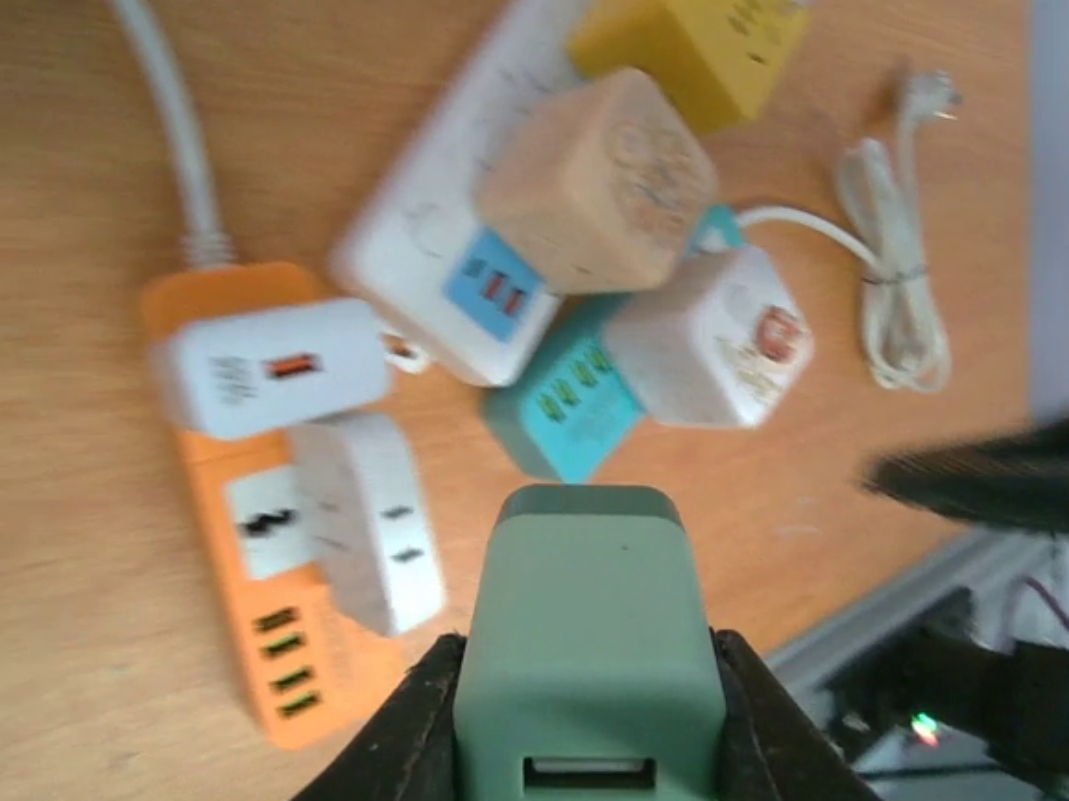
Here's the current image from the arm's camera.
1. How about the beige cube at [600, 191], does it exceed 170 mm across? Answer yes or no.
No.
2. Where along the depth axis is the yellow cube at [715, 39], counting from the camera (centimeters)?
25.8 cm, roughly.
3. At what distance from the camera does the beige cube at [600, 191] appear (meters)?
0.231 m.
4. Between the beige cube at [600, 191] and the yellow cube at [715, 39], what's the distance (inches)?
About 3.2 in apart.
